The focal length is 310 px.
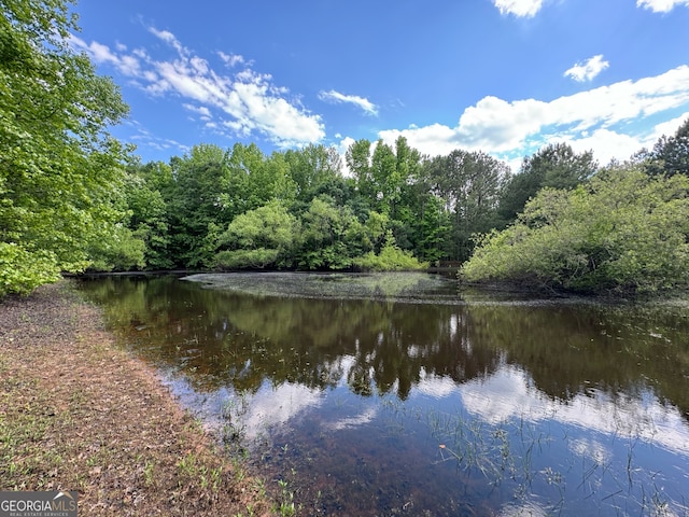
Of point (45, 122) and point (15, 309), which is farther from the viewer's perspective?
point (15, 309)

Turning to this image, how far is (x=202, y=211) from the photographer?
39031mm

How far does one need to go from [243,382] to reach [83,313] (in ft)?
27.7

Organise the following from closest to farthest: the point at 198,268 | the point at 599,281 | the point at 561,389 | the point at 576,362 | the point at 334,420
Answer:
1. the point at 334,420
2. the point at 561,389
3. the point at 576,362
4. the point at 599,281
5. the point at 198,268

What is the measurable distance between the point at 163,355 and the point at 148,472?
483 cm

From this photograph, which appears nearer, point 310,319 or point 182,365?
point 182,365

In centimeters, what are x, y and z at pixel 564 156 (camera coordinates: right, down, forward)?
(2636, -1218, 3662)

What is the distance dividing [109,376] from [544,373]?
28.4 ft

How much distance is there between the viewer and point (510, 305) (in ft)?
47.5

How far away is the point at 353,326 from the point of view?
1052 cm

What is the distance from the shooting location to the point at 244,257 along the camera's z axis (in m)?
33.3

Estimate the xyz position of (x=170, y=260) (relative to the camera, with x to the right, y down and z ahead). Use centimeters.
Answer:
(-2174, 20, 3825)

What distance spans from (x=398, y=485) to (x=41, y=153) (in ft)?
29.2

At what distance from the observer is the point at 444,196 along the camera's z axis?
45.9 m

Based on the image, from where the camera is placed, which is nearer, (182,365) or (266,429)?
(266,429)

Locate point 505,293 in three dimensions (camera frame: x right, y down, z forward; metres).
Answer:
(9.74, 2.12, 18.52)

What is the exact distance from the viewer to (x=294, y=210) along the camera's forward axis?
1554 inches

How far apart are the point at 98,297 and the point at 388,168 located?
3913 centimetres

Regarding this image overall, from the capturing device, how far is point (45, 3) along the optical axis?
335 inches

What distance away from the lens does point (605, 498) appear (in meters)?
3.22

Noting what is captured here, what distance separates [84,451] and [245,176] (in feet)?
138

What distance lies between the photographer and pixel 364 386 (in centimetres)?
604

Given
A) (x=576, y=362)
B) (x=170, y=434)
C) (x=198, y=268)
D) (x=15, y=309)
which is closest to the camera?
(x=170, y=434)
